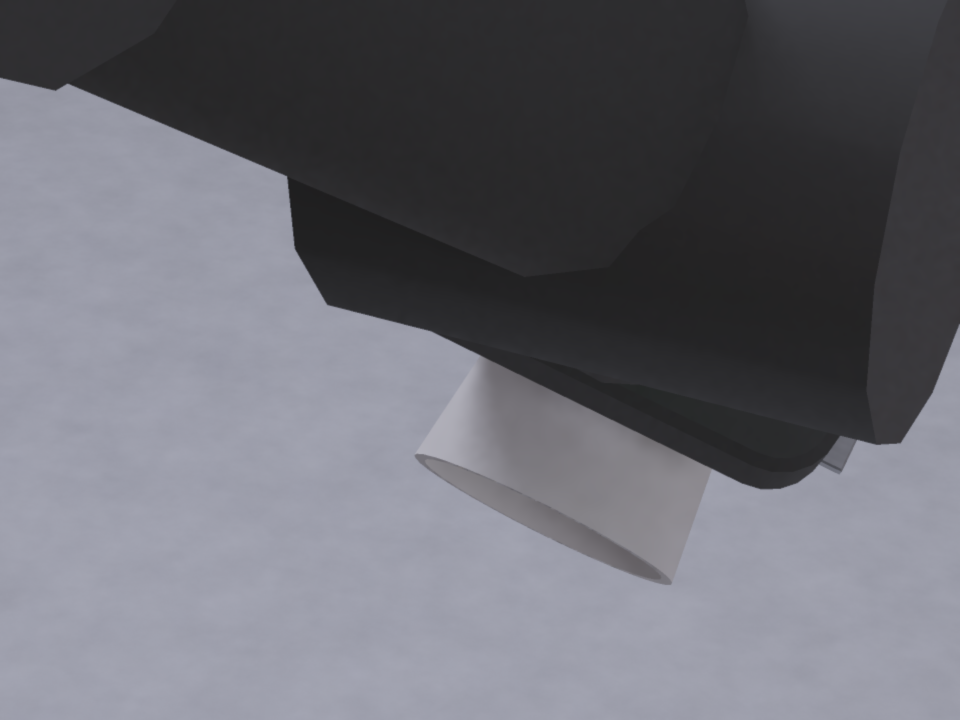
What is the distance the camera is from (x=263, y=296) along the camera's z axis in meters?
2.442

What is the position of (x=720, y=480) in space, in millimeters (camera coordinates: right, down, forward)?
(206, 103, 2175)

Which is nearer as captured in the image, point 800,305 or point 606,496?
point 800,305

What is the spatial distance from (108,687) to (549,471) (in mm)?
1292

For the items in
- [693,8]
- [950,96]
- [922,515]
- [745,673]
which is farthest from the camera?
[922,515]

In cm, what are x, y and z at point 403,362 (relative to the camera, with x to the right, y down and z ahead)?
(-7.0, 0.2, 233.6)

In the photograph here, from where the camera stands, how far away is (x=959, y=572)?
2064 millimetres

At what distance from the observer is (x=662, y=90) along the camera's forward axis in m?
0.362

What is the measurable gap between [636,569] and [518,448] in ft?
0.215

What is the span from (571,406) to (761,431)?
73mm

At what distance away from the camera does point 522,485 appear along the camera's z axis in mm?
608

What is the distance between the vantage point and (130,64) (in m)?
0.310

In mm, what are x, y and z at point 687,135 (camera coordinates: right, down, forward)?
(30, -33, 371)

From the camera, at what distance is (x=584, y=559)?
80.62 inches

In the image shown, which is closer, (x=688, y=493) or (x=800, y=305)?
(x=800, y=305)

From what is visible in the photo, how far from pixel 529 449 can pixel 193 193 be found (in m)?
2.070

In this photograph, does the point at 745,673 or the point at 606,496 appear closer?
the point at 606,496

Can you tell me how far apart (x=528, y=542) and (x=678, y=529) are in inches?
56.83

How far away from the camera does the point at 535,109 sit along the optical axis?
0.347 m

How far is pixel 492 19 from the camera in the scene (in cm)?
33.2

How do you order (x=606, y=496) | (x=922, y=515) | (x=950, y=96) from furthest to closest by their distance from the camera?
(x=922, y=515), (x=606, y=496), (x=950, y=96)

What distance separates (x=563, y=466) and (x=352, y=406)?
1651 millimetres

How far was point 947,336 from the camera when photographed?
17.14 inches
